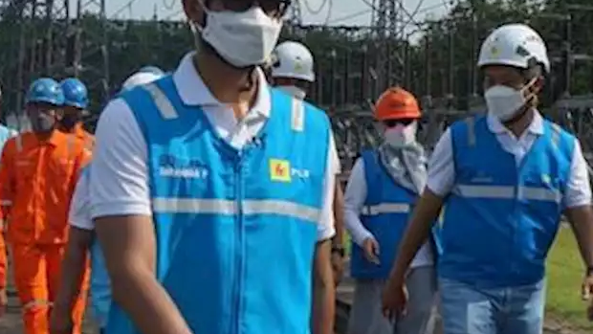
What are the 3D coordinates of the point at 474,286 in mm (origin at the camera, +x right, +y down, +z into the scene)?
(709, 475, 5795)

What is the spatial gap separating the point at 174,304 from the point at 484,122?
3.40 meters

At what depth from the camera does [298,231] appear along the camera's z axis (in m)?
3.01

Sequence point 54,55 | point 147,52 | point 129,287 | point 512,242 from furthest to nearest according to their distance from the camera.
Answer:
point 54,55 > point 147,52 > point 512,242 > point 129,287

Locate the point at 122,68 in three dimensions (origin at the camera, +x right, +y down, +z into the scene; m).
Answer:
(-2.94, -1.67, 24.70)

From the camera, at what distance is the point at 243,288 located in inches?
115

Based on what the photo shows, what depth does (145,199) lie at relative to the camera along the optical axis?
9.17ft

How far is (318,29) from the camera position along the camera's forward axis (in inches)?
1316

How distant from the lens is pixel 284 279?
118 inches

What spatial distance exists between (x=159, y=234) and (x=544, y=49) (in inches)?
142

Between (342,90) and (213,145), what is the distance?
3537cm

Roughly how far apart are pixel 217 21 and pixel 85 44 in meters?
28.0

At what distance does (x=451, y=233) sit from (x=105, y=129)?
3214 millimetres

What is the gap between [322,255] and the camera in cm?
315

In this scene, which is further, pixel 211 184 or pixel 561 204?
pixel 561 204

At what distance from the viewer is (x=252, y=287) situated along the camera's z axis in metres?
2.93

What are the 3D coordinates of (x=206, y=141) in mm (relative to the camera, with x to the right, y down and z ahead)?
(-180, -51, 2899)

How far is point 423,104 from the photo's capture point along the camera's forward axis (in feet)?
98.0

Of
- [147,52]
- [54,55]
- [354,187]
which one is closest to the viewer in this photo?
[354,187]

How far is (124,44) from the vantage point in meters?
23.8

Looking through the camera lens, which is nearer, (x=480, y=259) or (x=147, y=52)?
(x=480, y=259)

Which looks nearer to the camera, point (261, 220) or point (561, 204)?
point (261, 220)

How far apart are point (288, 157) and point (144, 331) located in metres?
0.56
